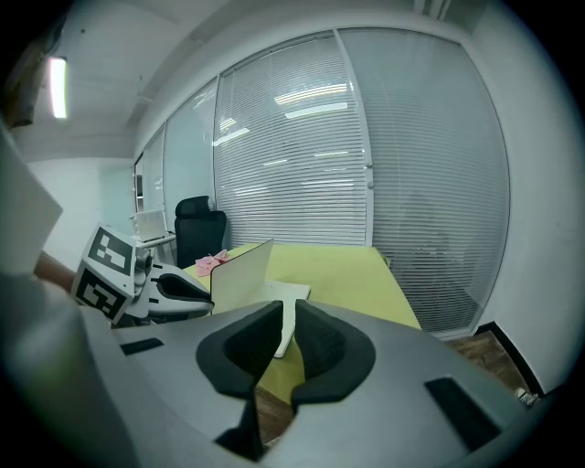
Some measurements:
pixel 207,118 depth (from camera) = 90.0cm
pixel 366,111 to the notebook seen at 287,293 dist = 93.8cm
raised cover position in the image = 240,273
